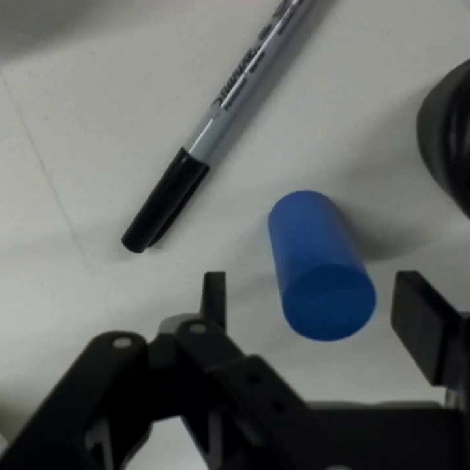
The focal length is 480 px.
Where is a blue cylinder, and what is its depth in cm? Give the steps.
Pixel: (328, 294)
Edge pixels: (278, 284), (354, 249)
Size in pixels = √((354 - 278)² + (284 - 249)²) = 84 px
Real size ≈ 2.7 cm
Depth = focal length · real size / size in pixels = 480 · 2.7 / 84 = 15.4 cm
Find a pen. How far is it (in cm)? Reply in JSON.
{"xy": [186, 172], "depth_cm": 17.9}
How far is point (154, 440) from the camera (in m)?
0.253
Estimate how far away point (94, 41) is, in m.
0.167
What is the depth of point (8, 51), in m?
0.168
